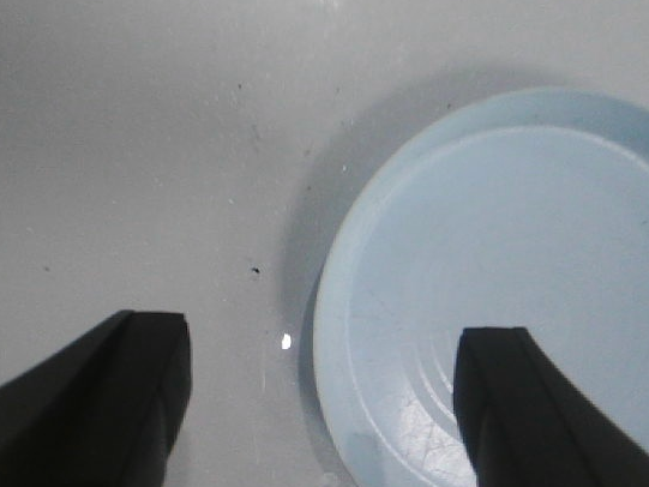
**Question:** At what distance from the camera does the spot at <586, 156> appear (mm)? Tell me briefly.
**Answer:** The estimated depth of the spot at <586, 156> from the camera is 238 millimeters.

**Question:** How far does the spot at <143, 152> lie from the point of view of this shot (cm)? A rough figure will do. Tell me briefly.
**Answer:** Measured from the camera, the spot at <143, 152> is 22 centimeters away.

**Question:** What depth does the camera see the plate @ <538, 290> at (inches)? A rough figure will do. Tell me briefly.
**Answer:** In this image, the depth of the plate @ <538, 290> is roughly 9 inches.

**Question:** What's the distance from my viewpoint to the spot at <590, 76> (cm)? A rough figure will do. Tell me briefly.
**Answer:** The range from the camera to the spot at <590, 76> is 24 centimeters.

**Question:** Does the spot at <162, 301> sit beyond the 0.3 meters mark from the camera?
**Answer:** No.

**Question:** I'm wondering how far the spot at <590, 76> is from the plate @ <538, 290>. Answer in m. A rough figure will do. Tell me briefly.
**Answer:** The spot at <590, 76> lies at a distance from the plate @ <538, 290> of about 0.09 meters.

